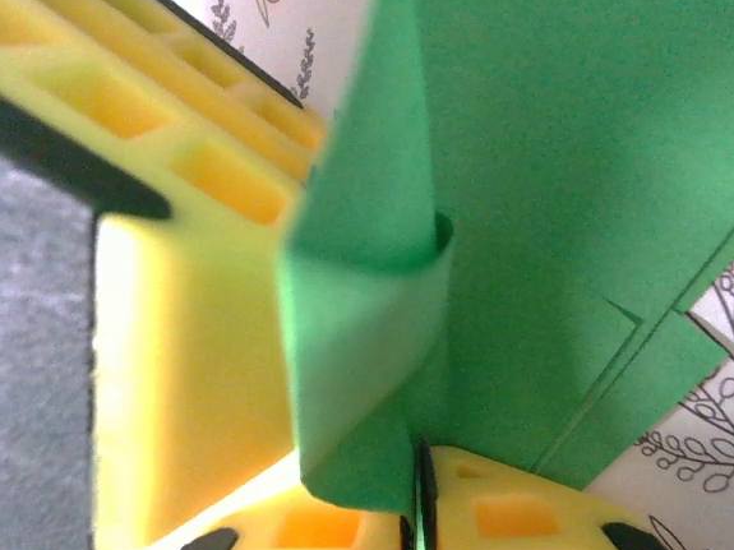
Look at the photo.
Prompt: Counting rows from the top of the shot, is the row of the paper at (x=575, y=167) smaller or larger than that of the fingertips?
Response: smaller

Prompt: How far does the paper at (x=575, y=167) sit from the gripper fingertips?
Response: 6.0 centimetres

